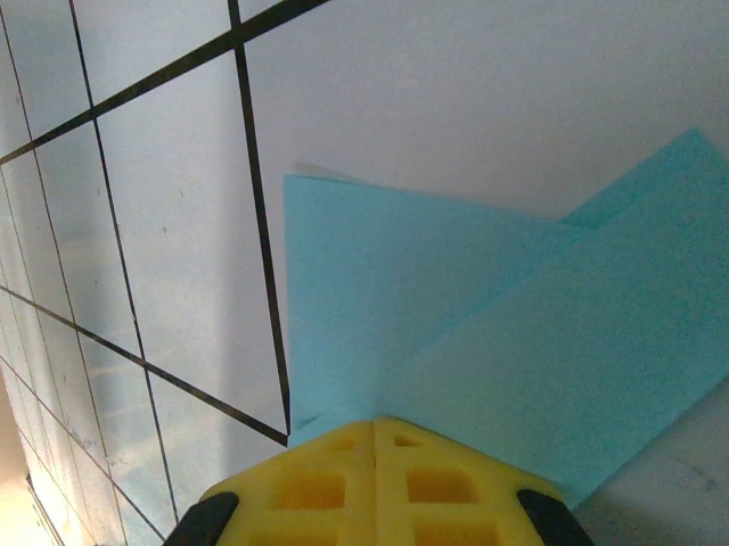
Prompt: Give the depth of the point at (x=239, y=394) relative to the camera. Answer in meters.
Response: ~0.133 m

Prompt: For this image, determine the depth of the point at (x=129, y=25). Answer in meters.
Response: ~0.131 m

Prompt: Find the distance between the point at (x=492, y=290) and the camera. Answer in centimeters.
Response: ~6.9 cm

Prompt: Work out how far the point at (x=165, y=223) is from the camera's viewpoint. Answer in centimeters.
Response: ~14.3 cm

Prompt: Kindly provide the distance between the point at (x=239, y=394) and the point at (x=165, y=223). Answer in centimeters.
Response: ~5.9 cm

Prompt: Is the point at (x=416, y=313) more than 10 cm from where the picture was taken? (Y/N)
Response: N

